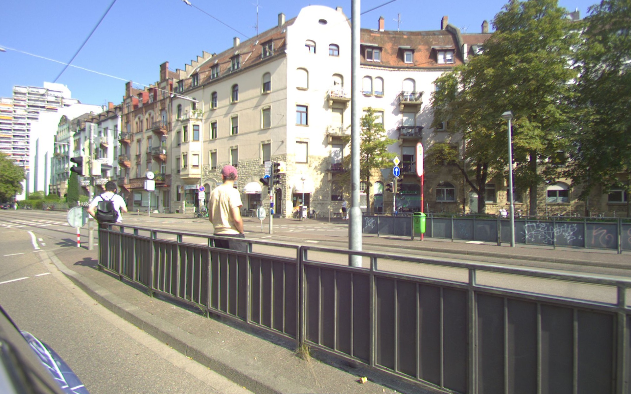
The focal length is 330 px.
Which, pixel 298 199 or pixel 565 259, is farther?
pixel 298 199

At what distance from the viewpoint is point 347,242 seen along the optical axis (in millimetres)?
11873

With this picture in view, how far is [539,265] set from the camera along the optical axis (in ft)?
26.0

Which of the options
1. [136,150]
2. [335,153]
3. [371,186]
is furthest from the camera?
[136,150]

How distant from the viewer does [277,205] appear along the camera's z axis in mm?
31629

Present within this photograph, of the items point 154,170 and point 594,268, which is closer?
point 594,268

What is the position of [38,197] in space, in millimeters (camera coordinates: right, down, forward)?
(-61850, 449, 74524)

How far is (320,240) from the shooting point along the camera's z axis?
12.7 meters

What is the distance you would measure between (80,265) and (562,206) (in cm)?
3754

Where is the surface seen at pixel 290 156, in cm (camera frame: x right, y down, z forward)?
(-184, -353, 3052)

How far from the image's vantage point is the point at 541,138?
1683 centimetres

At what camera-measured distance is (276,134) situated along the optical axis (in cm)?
3126

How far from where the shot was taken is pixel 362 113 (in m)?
2.68

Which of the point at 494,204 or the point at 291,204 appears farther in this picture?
the point at 494,204

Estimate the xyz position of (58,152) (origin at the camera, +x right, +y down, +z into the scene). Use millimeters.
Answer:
(-57914, -9645, 75478)

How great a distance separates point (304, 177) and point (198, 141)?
622 inches

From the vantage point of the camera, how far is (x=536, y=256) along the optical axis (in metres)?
8.31

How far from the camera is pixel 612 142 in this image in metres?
16.7

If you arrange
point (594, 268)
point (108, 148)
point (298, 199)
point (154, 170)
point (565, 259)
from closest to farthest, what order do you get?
point (594, 268) → point (565, 259) → point (298, 199) → point (154, 170) → point (108, 148)

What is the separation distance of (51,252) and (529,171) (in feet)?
72.4

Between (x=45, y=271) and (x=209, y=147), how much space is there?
32.2 meters

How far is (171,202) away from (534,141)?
40214 mm

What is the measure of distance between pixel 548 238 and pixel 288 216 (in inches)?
886
